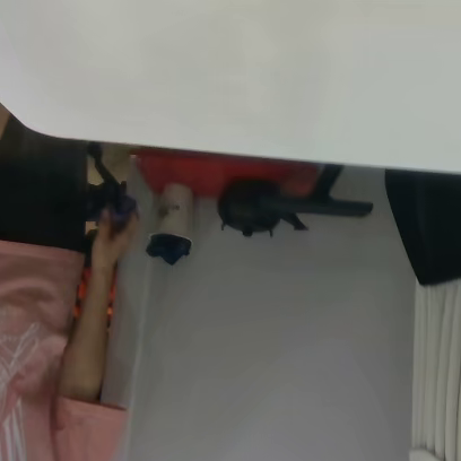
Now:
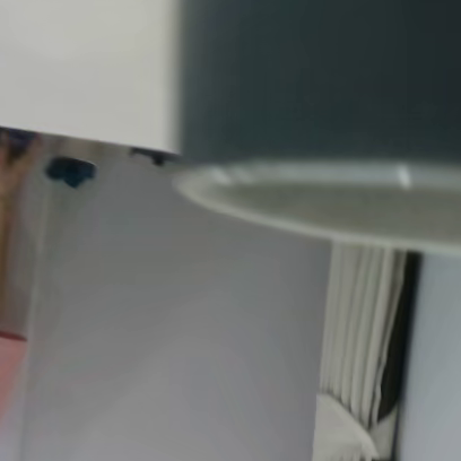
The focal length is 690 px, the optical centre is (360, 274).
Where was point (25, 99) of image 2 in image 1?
[150, 90]
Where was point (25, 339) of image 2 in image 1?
[125, 409]
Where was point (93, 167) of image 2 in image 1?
[189, 243]
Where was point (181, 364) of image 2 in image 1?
[272, 430]
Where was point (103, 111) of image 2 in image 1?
[216, 97]
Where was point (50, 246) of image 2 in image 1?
[149, 320]
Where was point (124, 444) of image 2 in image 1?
out of view
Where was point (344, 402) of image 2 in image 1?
[438, 455]
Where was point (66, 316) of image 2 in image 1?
[163, 387]
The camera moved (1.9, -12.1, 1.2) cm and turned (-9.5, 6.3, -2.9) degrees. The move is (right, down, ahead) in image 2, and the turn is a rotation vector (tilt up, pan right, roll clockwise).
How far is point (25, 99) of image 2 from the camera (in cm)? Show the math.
In image 1: (150, 90)
Lens distortion: too large to triangulate
Depth ≈ 48.6 cm
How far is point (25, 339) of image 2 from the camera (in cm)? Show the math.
In image 1: (125, 409)
Lens distortion: too large to triangulate
Depth ≈ 147.5 cm
